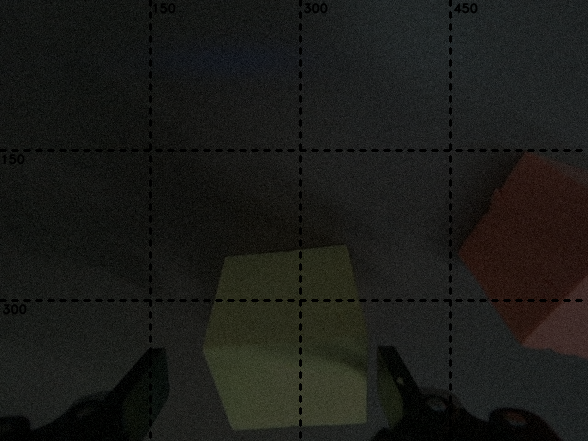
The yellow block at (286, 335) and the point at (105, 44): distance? 12.4 cm.
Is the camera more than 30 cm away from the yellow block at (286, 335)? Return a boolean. False
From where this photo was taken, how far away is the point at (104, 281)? 18.7 cm.
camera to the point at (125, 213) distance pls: 16.5 cm.
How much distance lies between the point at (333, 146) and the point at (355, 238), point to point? 4.9 cm.
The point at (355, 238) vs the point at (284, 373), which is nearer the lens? The point at (284, 373).
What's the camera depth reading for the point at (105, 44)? 12.8 cm.
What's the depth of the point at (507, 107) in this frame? 14.1 cm.
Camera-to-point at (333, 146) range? 14.9 cm.
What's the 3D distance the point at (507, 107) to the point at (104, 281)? 20.7 cm.
